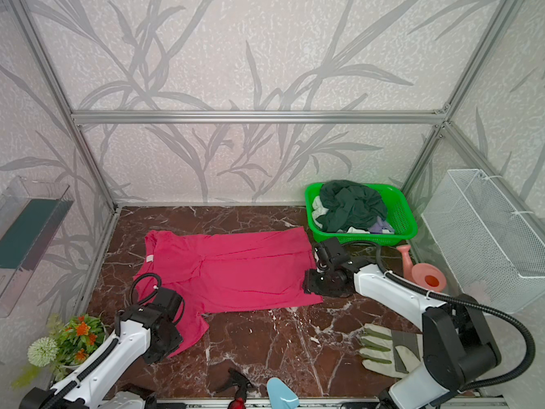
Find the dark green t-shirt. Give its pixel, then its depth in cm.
(349, 203), 106.5 cm
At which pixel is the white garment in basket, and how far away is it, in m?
(319, 210), 1.186 m
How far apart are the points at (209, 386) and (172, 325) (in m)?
0.20
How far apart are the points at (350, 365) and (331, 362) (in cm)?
5.1
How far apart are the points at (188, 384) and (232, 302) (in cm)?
26.3
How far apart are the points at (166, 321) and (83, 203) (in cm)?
67.4
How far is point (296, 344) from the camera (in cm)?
87.7
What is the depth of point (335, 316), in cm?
93.2
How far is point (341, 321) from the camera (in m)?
0.93
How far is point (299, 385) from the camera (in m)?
0.81
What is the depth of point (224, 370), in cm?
82.6
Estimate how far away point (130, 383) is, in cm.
69.2
